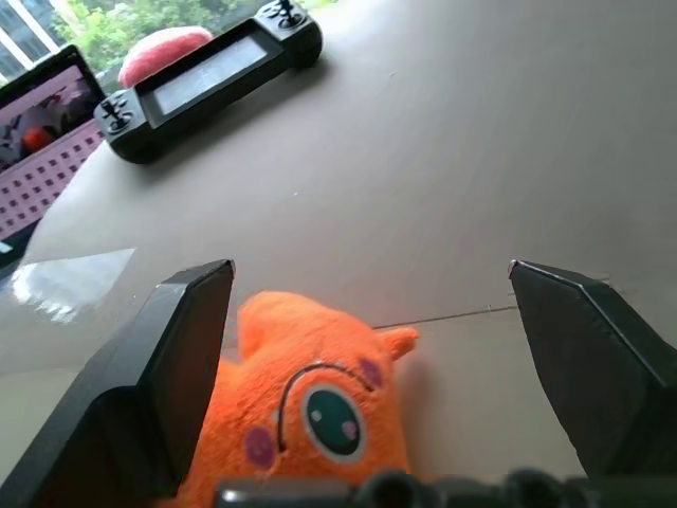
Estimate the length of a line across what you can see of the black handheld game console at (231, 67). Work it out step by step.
Real span: about 18.7 cm
Opposite edges: (109, 142), (312, 19)
Span in the image = sqrt((312 - 109)^2 + (142 - 19)^2) = 237 px
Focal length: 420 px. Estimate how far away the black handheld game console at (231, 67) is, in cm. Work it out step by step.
Distance = focal length * real span / span in the image = 420 * 18.7 / 237 = 33.1 cm
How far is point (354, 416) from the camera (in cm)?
10.8
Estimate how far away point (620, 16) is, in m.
0.23
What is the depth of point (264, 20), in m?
0.35
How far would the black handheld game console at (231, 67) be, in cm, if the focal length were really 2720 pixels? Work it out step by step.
Distance = focal length * real span / span in the image = 2720 * 18.7 / 237 = 214.6 cm
